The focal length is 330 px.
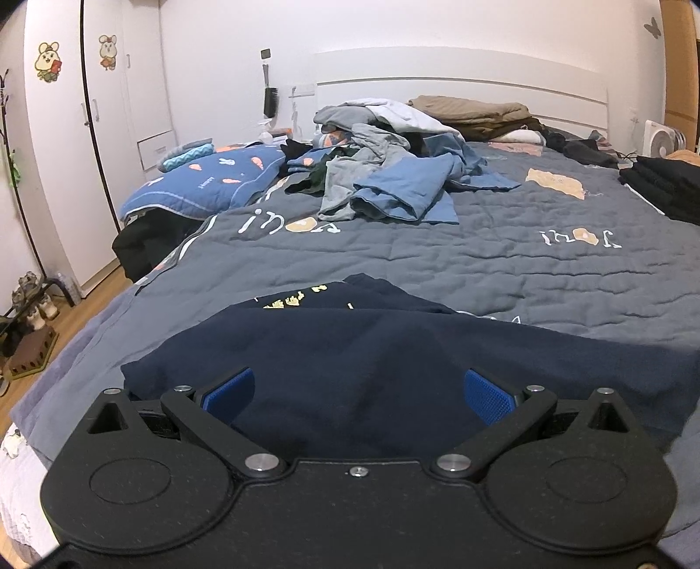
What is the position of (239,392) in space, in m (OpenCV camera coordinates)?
(-0.048, 0.041, 0.119)

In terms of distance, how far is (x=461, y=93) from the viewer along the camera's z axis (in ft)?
4.81

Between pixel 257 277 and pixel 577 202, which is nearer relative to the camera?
pixel 257 277

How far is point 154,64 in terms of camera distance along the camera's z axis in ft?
4.92

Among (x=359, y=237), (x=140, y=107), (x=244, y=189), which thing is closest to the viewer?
(x=359, y=237)

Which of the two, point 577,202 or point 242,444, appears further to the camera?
point 577,202

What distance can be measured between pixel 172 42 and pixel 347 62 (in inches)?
52.26

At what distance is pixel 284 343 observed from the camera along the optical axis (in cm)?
24.3

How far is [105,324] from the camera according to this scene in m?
0.38

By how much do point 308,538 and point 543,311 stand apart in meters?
0.40

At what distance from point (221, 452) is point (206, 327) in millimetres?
221

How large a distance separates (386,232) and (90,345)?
50.7cm

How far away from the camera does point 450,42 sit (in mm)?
1344

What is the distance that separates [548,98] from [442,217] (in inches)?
58.90

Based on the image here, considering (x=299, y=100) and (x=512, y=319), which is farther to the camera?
(x=299, y=100)

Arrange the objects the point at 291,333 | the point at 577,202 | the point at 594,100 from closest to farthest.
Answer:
1. the point at 291,333
2. the point at 577,202
3. the point at 594,100

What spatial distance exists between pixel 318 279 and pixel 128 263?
0.74 m

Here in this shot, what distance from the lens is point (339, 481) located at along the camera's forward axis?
0.184ft

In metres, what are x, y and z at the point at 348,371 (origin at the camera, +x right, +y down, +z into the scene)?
(-0.009, 0.057, 0.220)

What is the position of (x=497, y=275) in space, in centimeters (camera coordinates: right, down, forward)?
(19.0, -1.9, 42.9)

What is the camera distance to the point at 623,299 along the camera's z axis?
1.211 feet

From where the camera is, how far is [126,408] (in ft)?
0.24

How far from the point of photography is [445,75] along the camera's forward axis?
1.44 metres
